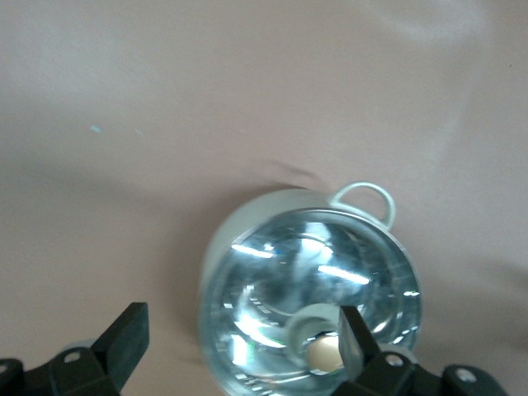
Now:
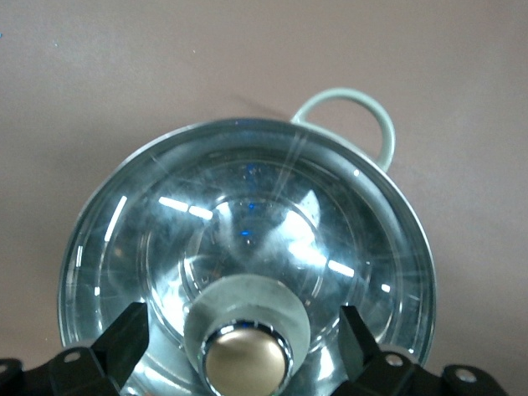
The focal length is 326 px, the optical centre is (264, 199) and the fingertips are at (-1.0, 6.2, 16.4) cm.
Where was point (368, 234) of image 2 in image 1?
[375, 259]
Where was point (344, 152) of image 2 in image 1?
[359, 220]
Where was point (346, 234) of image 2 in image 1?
[359, 258]
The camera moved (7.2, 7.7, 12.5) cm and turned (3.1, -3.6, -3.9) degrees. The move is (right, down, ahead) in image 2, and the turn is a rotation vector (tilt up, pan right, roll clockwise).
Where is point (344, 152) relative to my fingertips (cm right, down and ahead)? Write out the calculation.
In image 1: (359, 220)
Lens distortion: small
With the camera's turn undone = (359, 220) rotated by (-3.1, 3.6, 3.9) degrees = (380, 246)
Parallax in y = 246 - 152 = 94 px
Pixels from centre = 246 - 199 = 47 px
Depth = (focal length * move down - pixels from centre * move ahead) / parallax = (326 * 7.7 - 47 * 12.5) / 94 = (2510.2 - 587.5) / 94 = 1922.7 / 94 = 20.5 cm
Right of the camera = (x - centre x) * depth / focal length = (344 - 264) * 20.5 / 326 = 5.0 cm
Down from the camera = (y - centre y) * depth / focal length = (152 - 199) * 20.5 / 326 = -3.0 cm
From the fingertips = (right, down, depth) - fingertips = (5.0, -3.0, 20.5) - (-1.0, 6.2, 16.4) = (6.0, -9.2, 4.1) cm
Between the fingers? no
